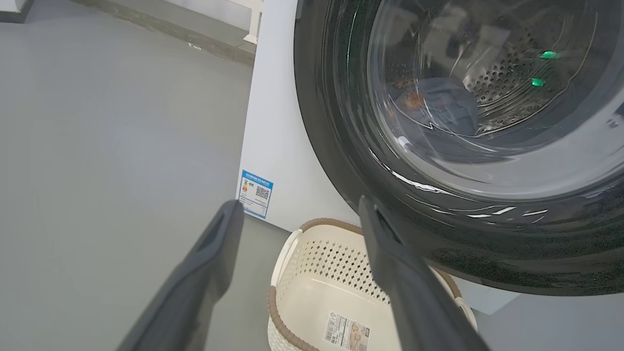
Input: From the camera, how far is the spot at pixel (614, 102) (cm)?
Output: 32.9 cm
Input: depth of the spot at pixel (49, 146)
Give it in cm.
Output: 63.8 cm
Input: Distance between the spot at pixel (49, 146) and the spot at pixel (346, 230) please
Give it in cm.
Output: 68.9 cm
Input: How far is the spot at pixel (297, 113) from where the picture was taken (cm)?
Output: 43.9 cm
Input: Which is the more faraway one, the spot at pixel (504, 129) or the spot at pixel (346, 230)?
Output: the spot at pixel (346, 230)
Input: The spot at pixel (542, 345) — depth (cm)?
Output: 59.4 cm
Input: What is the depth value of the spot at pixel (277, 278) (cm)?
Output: 40.5 cm
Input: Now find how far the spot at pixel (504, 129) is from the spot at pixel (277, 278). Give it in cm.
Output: 37.8 cm
